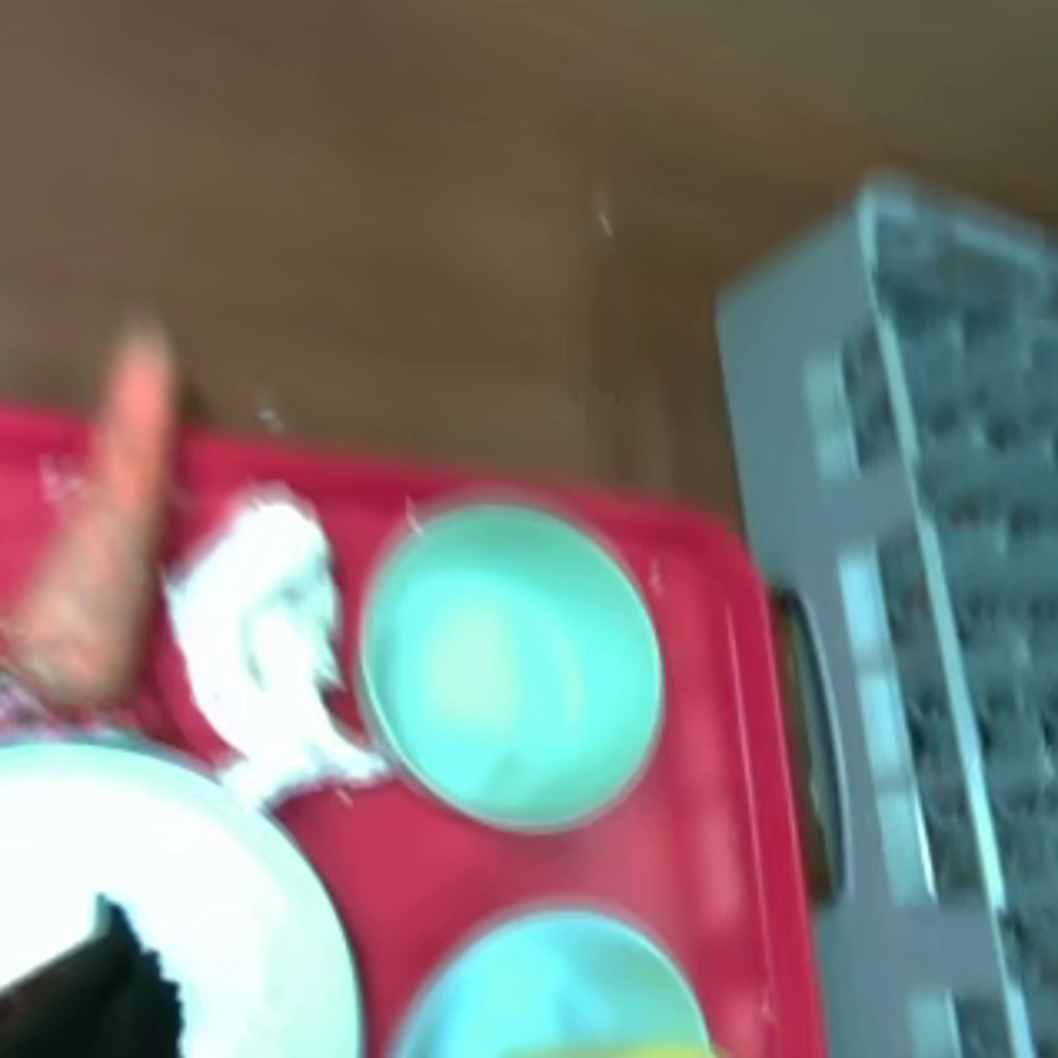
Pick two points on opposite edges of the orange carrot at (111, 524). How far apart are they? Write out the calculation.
Actual size ≈ 12.1 cm
Edges: (53, 699), (169, 352)
Apparent size = √((169 - 53)² + (699 - 352)²) = 366 px
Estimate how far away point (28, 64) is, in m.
0.403
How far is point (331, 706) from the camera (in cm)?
38.3
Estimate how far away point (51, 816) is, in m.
0.329
